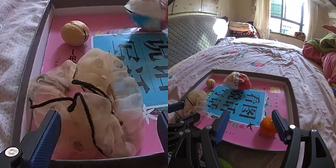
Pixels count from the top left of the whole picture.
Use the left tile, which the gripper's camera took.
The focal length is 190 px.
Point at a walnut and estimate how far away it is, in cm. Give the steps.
Pixel: (75, 32)
Endpoints: (60, 33), (89, 33)
Size in pixels = 89 − 60 = 29 px
Actual size ≈ 3.3 cm
Distance from the camera = focal length × actual size / size in pixels = 190 × 3.3 / 29 = 21.6 cm
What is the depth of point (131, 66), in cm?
20.5
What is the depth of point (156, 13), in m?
0.217
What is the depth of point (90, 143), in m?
0.117
